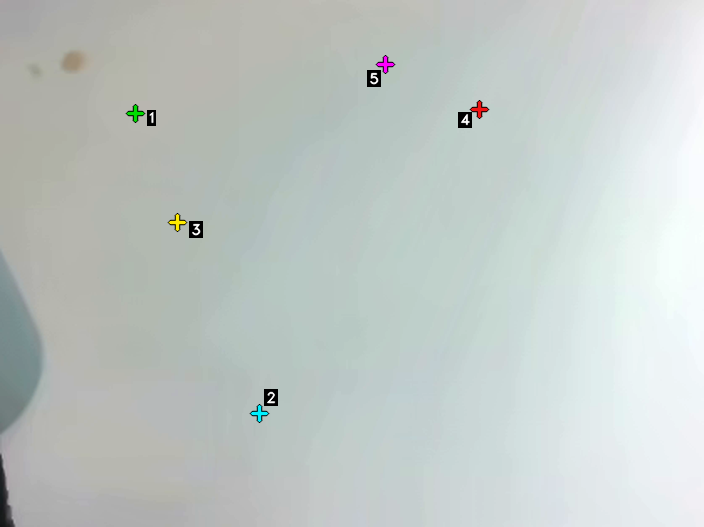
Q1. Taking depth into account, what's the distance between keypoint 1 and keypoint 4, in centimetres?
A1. 16.2 cm

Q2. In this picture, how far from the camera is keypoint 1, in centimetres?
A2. 47.5 cm

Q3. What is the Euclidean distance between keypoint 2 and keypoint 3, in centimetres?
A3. 10.0 cm

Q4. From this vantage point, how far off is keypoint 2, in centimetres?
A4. 38.3 cm

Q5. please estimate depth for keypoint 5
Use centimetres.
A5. 49.9 cm

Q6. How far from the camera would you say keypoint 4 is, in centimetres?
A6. 48.1 cm

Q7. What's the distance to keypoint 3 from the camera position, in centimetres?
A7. 43.7 cm

